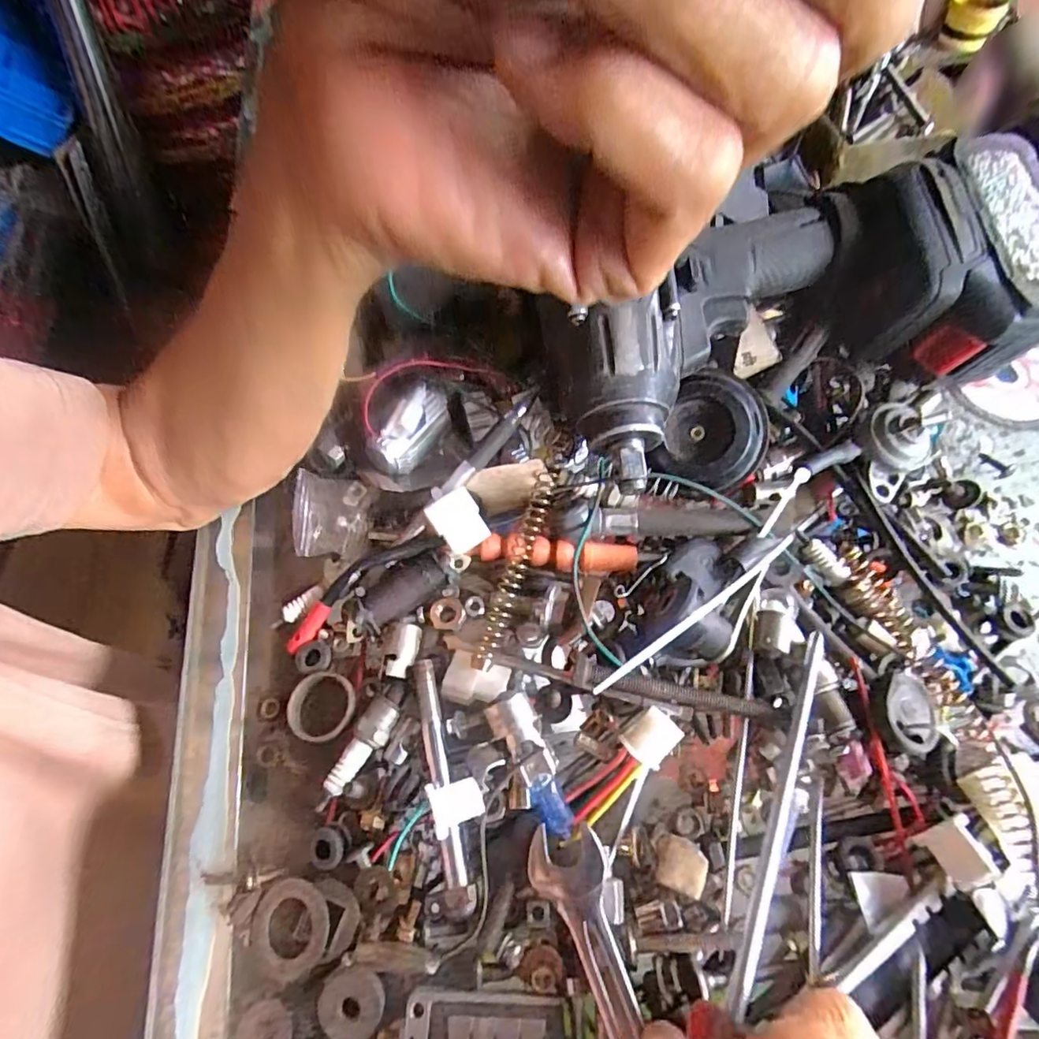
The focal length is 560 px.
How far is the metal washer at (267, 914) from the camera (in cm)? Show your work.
Edge pixels: (290, 877), (290, 984)
True size ≈ 4.2 cm
Apparent size = 984 − 877 = 107 px
Distance from the camera = focal length × true size ÷ apparent size = 560 × 4.2 ÷ 107 = 22.0 cm
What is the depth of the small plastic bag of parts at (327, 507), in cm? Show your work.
Edge pixels: (303, 468), (303, 558)
True size ≈ 4.8 cm
Apparent size = 558 − 468 = 90 px
Distance from the camera = focal length × true size ÷ apparent size = 560 × 4.8 ÷ 90 = 29.9 cm
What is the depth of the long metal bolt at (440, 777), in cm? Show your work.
Edge pixels: (427, 658), (463, 919)
True size ≈ 11.1 cm
Apparent size = √((463 − 427)² + (919 − 658)²) = 263 px
Distance from the camera = focal length × true size ÷ apparent size = 560 × 11.1 ÷ 263 = 23.6 cm
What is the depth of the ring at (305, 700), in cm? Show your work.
Edge pixels: (321, 671), (321, 744)
True size ≈ 3.4 cm
Apparent size = 744 − 671 = 73 px
Distance from the camera = focal length × true size ÷ apparent size = 560 × 3.4 ÷ 73 = 26.1 cm
